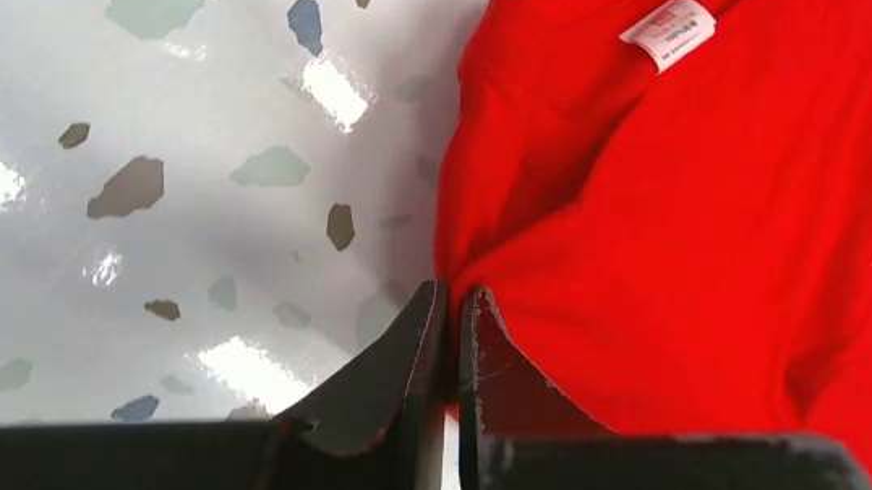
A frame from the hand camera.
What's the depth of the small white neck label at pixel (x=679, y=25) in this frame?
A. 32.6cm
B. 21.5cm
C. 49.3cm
B.
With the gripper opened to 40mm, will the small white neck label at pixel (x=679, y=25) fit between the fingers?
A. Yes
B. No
A.
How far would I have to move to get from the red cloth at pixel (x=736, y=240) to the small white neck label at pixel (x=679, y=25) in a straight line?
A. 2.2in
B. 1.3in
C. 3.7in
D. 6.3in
C.
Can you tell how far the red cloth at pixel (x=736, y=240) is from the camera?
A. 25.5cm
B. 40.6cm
A.
